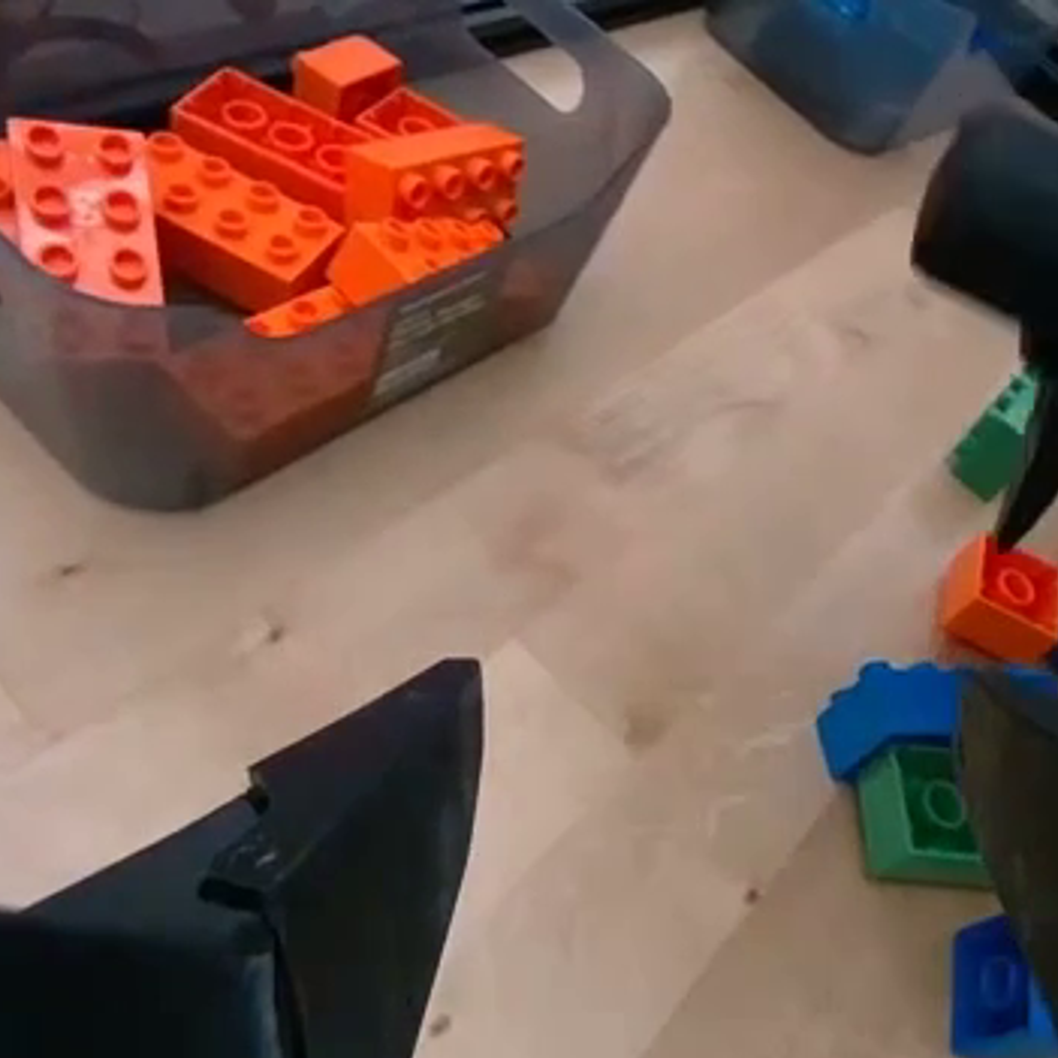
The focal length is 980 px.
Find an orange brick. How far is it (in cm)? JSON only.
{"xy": [251, 239], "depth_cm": 28.4}
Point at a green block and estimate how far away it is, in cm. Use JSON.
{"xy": [920, 848], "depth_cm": 26.2}
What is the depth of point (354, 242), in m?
0.273
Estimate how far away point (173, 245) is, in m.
0.284
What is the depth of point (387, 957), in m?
0.078
